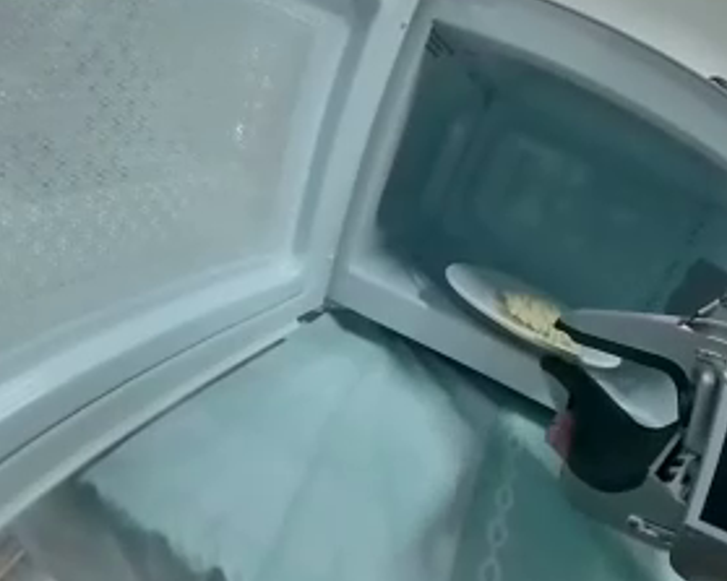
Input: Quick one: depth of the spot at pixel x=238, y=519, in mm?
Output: 154mm or so.
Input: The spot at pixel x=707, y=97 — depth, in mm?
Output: It's roughly 169mm from the lens.
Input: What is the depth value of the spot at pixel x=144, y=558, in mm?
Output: Close to 137mm.
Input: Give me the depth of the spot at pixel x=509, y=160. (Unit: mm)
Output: Approximately 464mm.
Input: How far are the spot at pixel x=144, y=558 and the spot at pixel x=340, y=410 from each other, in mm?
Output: They're about 132mm apart.
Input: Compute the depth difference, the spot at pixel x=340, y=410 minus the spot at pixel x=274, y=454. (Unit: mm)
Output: It's 41mm deeper.
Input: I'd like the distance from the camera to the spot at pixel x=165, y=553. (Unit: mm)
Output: I'd say 137mm.
